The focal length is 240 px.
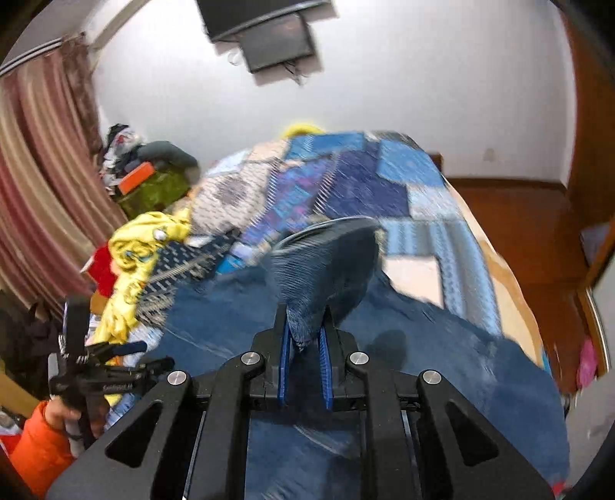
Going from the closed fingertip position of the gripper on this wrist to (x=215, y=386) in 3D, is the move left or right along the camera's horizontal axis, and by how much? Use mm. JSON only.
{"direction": "left", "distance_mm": 28}

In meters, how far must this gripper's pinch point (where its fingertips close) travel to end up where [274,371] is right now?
0.055

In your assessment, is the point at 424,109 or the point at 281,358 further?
the point at 424,109

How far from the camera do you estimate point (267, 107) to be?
1278 mm

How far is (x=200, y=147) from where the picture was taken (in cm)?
153.1

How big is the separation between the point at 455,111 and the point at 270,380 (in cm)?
166.2

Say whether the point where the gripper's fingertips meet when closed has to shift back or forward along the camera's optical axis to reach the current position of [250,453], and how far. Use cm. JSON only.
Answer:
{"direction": "forward", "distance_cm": 5.2}

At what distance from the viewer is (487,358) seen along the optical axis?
190 mm

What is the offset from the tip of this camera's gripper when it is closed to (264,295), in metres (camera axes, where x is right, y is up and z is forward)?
(-0.058, -0.025, 0.242)

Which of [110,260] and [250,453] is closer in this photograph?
[250,453]

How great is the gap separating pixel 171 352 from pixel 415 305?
0.386 meters

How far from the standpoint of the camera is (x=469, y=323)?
0.238 m

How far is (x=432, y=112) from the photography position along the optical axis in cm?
108.6

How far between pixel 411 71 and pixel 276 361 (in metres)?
1.541

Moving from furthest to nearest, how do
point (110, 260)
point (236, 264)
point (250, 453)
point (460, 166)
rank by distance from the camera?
point (460, 166) > point (110, 260) > point (236, 264) > point (250, 453)

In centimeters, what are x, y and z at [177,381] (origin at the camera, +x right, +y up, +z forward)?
(-4.1, -4.2, 6.4)

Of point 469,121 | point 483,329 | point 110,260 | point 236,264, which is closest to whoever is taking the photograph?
point 483,329

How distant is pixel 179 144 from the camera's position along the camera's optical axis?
5.006 ft

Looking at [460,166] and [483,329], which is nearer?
[483,329]

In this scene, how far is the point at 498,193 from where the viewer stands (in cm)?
121.4

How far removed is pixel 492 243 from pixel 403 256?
3.419 ft

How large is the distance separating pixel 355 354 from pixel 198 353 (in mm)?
312

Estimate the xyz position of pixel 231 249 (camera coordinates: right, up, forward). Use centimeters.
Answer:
(-16.7, 2.0, 55.8)

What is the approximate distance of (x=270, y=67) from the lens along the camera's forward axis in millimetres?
1046

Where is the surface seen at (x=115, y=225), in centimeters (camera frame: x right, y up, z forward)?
(-143.6, 24.9, 141.0)

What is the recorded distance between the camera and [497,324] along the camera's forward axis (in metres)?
0.226

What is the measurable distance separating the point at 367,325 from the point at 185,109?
1789mm
